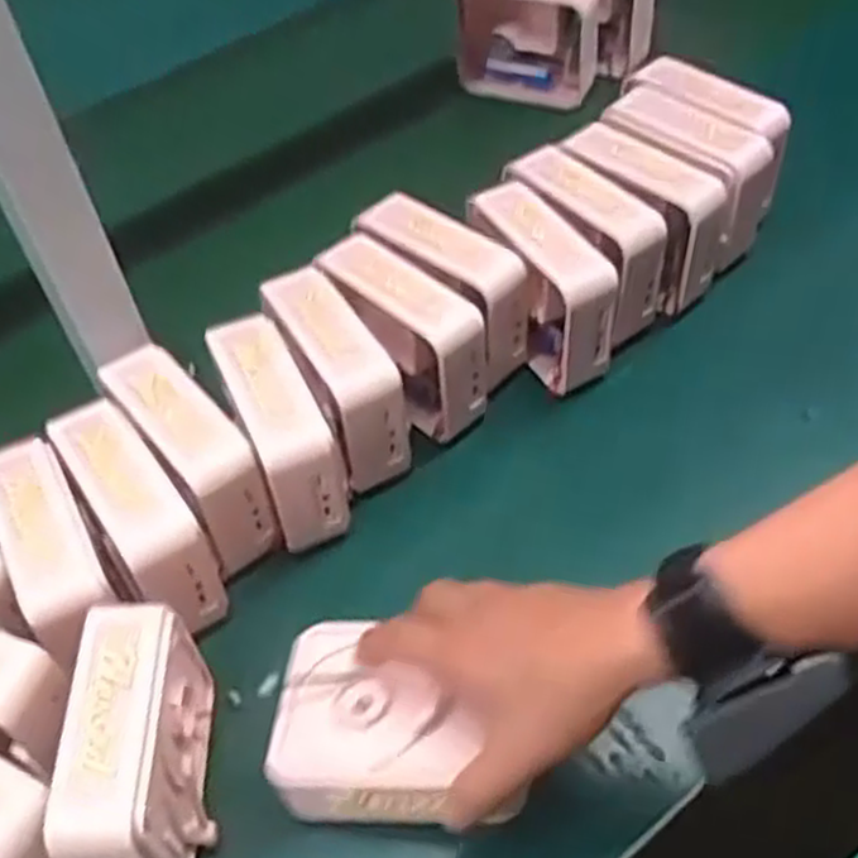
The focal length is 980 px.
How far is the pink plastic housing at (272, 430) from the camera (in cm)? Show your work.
Endpoints: (240, 319), (329, 542)
True span ~ 15.0 cm
Span in the image = sqrt((329 - 240)**2 + (542 - 319)**2) = 240 px
Depth = focal length * true span / span in the image = 980 * 15.0 / 240 = 61.2 cm
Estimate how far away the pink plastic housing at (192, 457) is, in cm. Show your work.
Endpoints: (134, 351), (266, 556)
True span ~ 14.9 cm
Span in the image = sqrt((266 - 134)**2 + (556 - 351)**2) = 244 px
Depth = focal length * true span / span in the image = 980 * 14.9 / 244 = 59.8 cm
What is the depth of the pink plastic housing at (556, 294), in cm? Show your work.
Endpoints: (506, 181), (589, 383)
True span ~ 15.0 cm
Span in the image = sqrt((589 - 506)**2 + (383 - 181)**2) = 218 px
Depth = focal length * true span / span in the image = 980 * 15.0 / 218 = 67.4 cm
